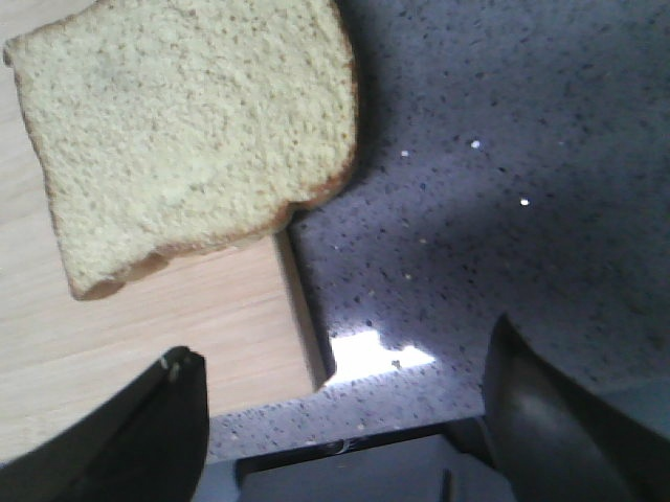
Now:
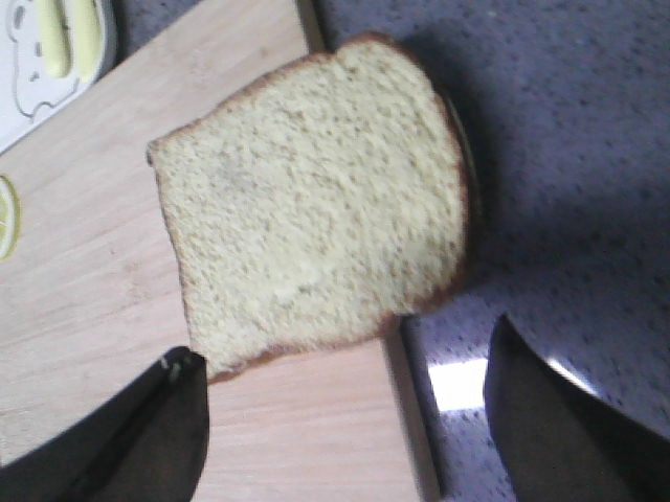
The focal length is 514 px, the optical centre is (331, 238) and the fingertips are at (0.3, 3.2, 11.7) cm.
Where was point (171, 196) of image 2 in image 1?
[34, 99]
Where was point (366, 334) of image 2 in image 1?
[262, 223]
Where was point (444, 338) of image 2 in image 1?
[328, 237]
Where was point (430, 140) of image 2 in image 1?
[325, 41]
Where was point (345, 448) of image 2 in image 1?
[236, 344]
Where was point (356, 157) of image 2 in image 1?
[253, 55]
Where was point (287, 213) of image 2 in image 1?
[177, 112]
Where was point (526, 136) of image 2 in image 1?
[401, 54]
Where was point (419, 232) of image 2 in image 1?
[313, 125]
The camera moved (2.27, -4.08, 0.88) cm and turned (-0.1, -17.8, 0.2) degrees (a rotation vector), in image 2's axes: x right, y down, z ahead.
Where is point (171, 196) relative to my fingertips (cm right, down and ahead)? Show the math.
In image 1: (34, 99)
Lens distortion: small
Corrected for the turn = (34, 99) rotated by (0.1, 17.8, -0.2) degrees = (219, 115)
Disparity in y = 115 - 196 = -81 px
Pixels from centre = 115 - 238 = -123 px
Depth = (focal length * move down - pixels from centre * move ahead) / disparity = (514 * (-4.08) - (-123) * 0.88) / (-81) = (-2097.12 - (-108.24)) / (-81) = -1988.88 / (-81) = 24.6 cm
Right of the camera = (x - centre x) * depth / focal length = (171 - 331) * 24.6 / 514 = -7.7 cm
Down from the camera = (y - centre y) * depth / focal length = (196 - 238) * 24.6 / 514 = -2.0 cm
Offset = (right, down, depth) - fingertips = (-7.7, -2.0, 24.6) - (0.3, 3.2, 11.7) = (-8.0, -5.2, 12.9) cm
Would closing now pinch that exact spot? no
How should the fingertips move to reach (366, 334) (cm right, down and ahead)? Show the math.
In image 1: (262, 223)
Lens distortion: small
Corrected for the turn = (262, 223) rotated by (0.1, 17.8, -0.2) degrees = (423, 222)
Disparity in y = 222 - 334 = -112 px
Pixels from centre = 222 - 238 = -16 px
Depth = (focal length * move down - pixels from centre * move ahead) / disparity = (514 * (-4.08) - (-16) * 0.88) / (-112) = (-2097.12 - (-14.08)) / (-112) = -2083.04 / (-112) = 18.6 cm
Right of the camera = (x - centre x) * depth / focal length = (366 - 331) * 18.6 / 514 = 1.3 cm
Down from the camera = (y - centre y) * depth / focal length = (334 - 238) * 18.6 / 514 = 3.5 cm
Offset = (right, down, depth) - fingertips = (1.3, 3.5, 18.6) - (0.3, 3.2, 11.7) = (1.0, 0.3, 6.9) cm
Would closing now pinch that exact spot? no
